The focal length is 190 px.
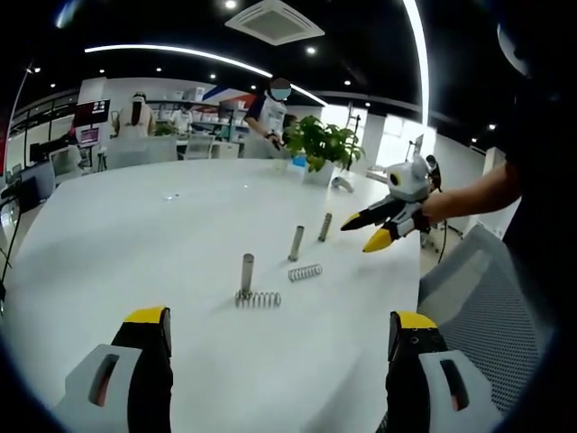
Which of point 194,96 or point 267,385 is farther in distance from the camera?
point 194,96

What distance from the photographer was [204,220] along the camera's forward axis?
36.1 cm

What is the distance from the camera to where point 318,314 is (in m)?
0.204

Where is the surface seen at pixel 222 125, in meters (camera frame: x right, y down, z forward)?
(-1.400, -2.149, 3.638)

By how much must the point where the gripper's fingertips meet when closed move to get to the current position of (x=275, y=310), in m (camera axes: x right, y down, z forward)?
(-0.015, 0.040, 0.085)

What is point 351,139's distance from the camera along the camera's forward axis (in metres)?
0.824

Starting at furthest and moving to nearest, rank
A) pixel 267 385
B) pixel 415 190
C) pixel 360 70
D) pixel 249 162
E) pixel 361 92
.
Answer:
pixel 361 92 > pixel 360 70 > pixel 249 162 > pixel 415 190 > pixel 267 385

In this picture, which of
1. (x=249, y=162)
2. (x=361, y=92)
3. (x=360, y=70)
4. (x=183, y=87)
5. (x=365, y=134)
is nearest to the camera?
(x=249, y=162)

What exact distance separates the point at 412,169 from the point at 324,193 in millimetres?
489

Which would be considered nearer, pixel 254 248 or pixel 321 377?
pixel 321 377

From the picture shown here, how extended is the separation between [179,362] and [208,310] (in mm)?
71

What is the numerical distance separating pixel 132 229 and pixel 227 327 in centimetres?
27.0

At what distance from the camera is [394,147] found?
4330mm

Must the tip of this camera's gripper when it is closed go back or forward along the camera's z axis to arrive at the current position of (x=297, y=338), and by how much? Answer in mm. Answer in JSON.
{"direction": "forward", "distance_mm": 53}

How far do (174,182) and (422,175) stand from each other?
2.252 feet

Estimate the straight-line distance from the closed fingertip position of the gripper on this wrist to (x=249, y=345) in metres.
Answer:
0.078

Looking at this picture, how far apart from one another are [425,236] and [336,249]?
11.919 feet

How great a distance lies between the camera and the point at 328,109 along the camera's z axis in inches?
198.99

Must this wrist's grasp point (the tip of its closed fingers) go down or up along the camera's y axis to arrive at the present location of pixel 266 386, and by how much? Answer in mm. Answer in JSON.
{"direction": "down", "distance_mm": 78}

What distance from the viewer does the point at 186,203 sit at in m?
0.423

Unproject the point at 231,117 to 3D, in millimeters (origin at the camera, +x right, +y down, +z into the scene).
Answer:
(-1132, -2193, 3404)

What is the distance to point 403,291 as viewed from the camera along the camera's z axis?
25.7 centimetres

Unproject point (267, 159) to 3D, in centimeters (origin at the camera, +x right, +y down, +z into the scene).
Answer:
(-15.2, -52.7, 149.8)

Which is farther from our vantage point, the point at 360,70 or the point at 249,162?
the point at 360,70

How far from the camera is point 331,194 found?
0.753 meters

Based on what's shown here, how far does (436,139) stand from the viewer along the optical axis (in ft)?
11.417

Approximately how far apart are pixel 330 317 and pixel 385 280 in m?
0.141
